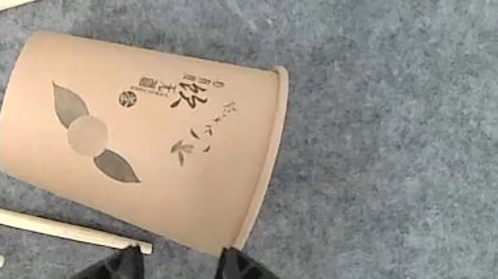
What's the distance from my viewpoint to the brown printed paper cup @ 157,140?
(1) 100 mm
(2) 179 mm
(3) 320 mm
(2) 179 mm
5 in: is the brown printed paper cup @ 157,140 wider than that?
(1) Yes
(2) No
(2) No
